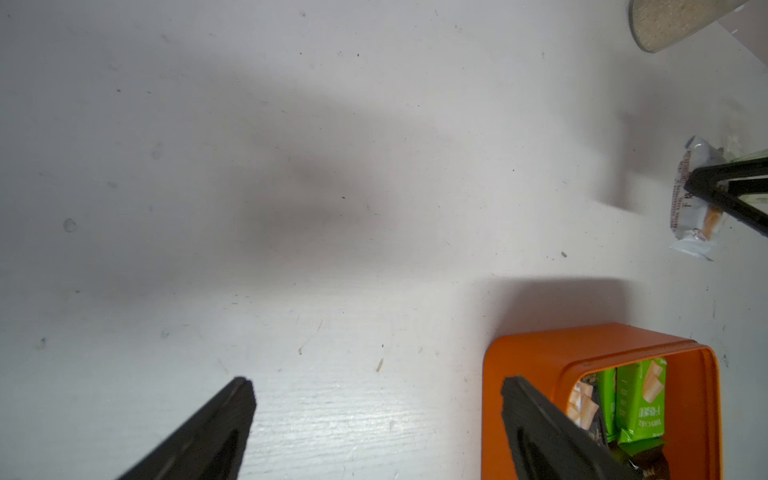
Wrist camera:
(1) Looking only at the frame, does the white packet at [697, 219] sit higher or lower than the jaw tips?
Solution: In the frame, the white packet at [697, 219] appears higher than the jaw tips.
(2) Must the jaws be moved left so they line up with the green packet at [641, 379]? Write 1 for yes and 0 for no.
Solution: 0
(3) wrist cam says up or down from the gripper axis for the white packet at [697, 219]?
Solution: Up, as the camera sees it.
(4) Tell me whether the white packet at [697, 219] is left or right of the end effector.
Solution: Right, no doubt.
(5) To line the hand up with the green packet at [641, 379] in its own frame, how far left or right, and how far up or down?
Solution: Shift 8.4 in to the right and 4.3 in down.
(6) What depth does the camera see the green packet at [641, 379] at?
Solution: It's about 8.6 in away.
